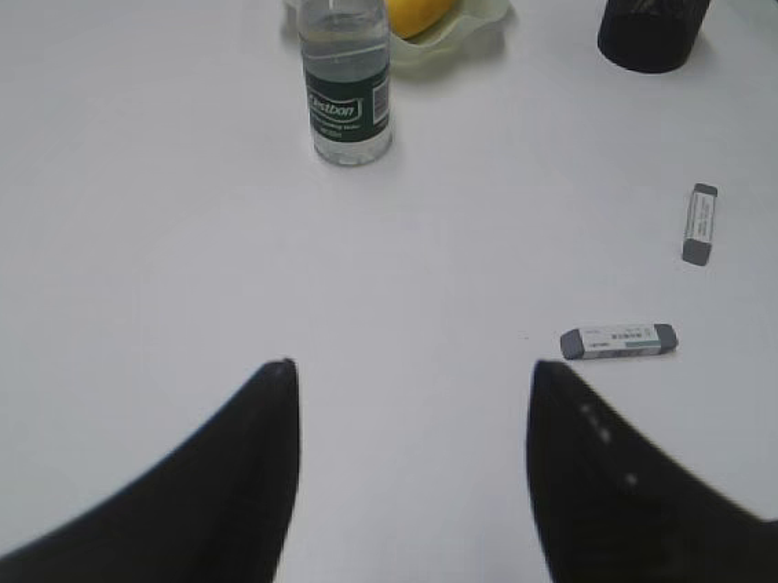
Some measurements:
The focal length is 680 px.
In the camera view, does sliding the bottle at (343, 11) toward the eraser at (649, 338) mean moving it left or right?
Right
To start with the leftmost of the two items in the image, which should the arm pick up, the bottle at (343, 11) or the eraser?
The bottle
